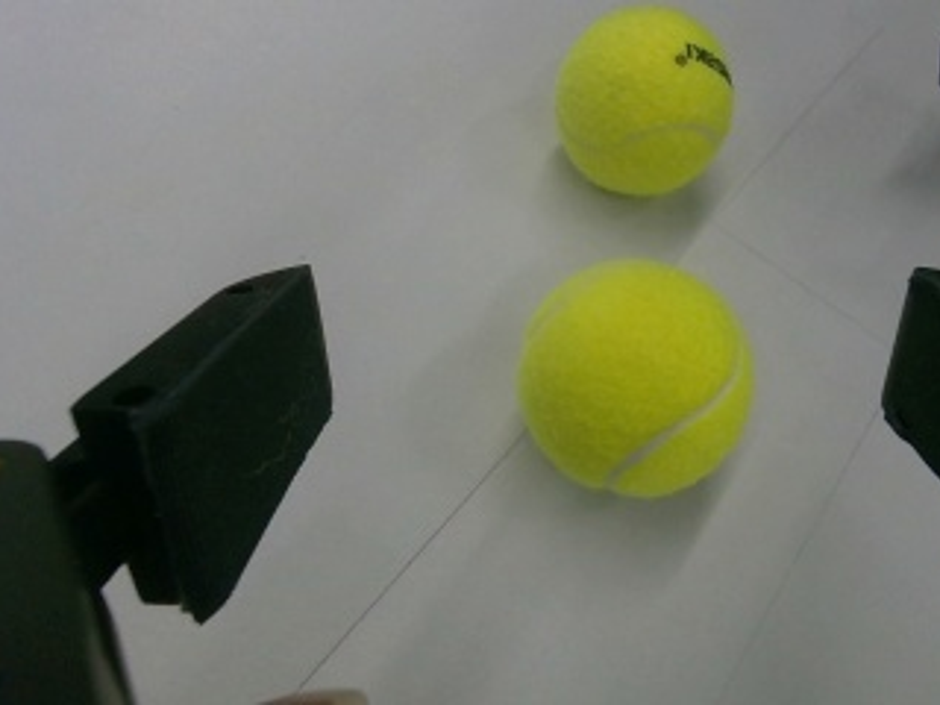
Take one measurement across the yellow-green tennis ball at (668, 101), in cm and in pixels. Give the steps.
Actual size ≈ 6.2 cm
Endpoints: (556, 101), (732, 101)
Size in pixels = 732 - 556 = 176 px
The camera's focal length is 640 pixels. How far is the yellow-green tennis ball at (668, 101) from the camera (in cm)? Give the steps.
Depth = focal length * actual size / size in pixels = 640 * 6.2 / 176 = 22.5 cm
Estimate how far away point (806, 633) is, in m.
0.191
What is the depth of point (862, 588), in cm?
20.0
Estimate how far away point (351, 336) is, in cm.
21.3
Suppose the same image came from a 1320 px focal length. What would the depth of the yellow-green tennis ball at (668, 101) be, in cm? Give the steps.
Depth = focal length * actual size / size in pixels = 1320 * 6.2 / 176 = 46.5 cm
